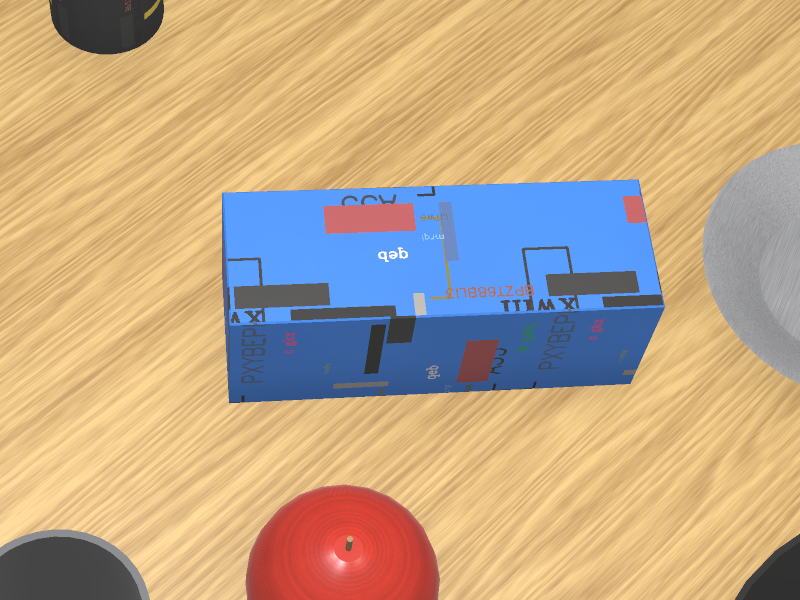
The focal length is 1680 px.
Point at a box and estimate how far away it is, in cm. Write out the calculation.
Position in the image: (436, 289)
Opposite edges: (223, 298), (658, 277)
Size in the image = sqrt((658 - 223)^2 + (298 - 277)^2) = 436 px
Actual size: about 19.9 cm
Depth = focal length * actual size / size in the image = 1680 * 19.9 / 436 = 76.7 cm
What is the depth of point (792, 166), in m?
0.89
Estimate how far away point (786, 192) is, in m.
0.89
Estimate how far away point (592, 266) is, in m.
0.77
